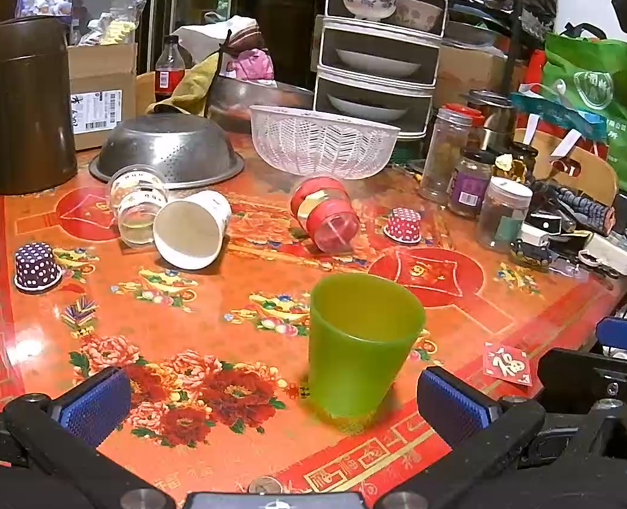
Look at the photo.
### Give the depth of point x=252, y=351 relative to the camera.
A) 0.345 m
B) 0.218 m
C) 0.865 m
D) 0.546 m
A

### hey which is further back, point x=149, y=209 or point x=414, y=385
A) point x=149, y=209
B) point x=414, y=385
A

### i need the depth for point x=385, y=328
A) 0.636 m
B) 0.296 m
B

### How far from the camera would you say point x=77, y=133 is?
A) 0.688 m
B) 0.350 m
A

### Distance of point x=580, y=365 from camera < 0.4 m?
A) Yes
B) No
A

